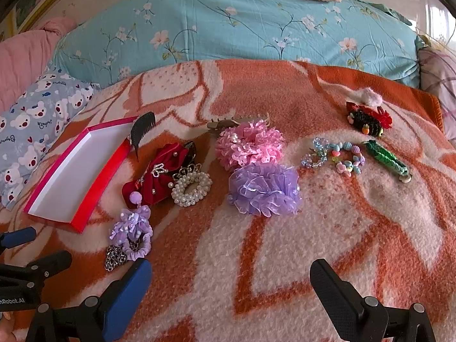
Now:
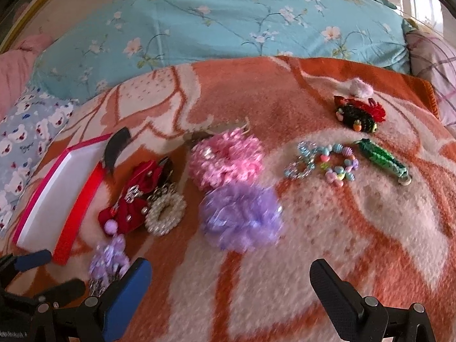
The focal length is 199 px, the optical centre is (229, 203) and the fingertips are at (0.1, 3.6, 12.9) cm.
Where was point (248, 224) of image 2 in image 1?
[275, 192]
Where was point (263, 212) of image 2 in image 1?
[287, 184]
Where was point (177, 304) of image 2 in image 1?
[203, 264]
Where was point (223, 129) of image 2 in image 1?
[247, 120]
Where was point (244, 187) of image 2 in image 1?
[268, 167]
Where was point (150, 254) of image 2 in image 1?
[175, 223]
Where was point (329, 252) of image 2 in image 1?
[340, 225]
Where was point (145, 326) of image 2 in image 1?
[168, 285]
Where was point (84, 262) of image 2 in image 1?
[104, 230]
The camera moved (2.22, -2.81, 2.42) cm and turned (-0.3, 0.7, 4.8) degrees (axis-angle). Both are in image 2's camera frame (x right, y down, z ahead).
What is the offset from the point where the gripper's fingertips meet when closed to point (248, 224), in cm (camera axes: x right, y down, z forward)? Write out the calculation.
Match in image 1: (275, 192)
Lens distortion: small
Without the rotation = (275, 192) rotated by (0.3, -0.7, -4.8) degrees = (271, 187)
Shift in y = 187 - 224 = -37 px
Pixels from centre = 187 - 203 = -16 px
Depth = (focal length * move down - pixels from centre * move ahead) / shift = (199 * (-2.81) - (-16) * 2.42) / (-37) = (-559.19 - (-38.72)) / (-37) = -520.47 / (-37) = 14.1 cm
Right of the camera = (x - centre x) * depth / focal length = (248 - 229) * 14.1 / 199 = 1.3 cm
Down from the camera = (y - centre y) * depth / focal length = (224 - 203) * 14.1 / 199 = 1.5 cm
From the fingertips = (right, down, depth) - fingertips = (1.3, 1.5, 14.1) - (0.1, 3.6, 12.9) = (1.2, -2.1, 1.2) cm
Is that point where the fingertips would close? no
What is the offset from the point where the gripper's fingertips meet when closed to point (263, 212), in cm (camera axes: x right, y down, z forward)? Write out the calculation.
Match in image 1: (287, 184)
Lens distortion: small
Without the rotation = (287, 184) rotated by (0.3, -0.7, -4.8) degrees = (283, 178)
Shift in y = 178 - 212 = -34 px
Pixels from centre = 178 - 203 = -25 px
Depth = (focal length * move down - pixels from centre * move ahead) / shift = (199 * (-2.81) - (-25) * 2.42) / (-34) = (-559.19 - (-60.5)) / (-34) = -498.69 / (-34) = 14.7 cm
Right of the camera = (x - centre x) * depth / focal length = (263 - 229) * 14.7 / 199 = 2.5 cm
Down from the camera = (y - centre y) * depth / focal length = (212 - 203) * 14.7 / 199 = 0.7 cm
From the fingertips = (right, down, depth) - fingertips = (2.5, 0.7, 14.7) - (0.1, 3.6, 12.9) = (2.4, -2.9, 1.8) cm
Is that point where the fingertips would close? no
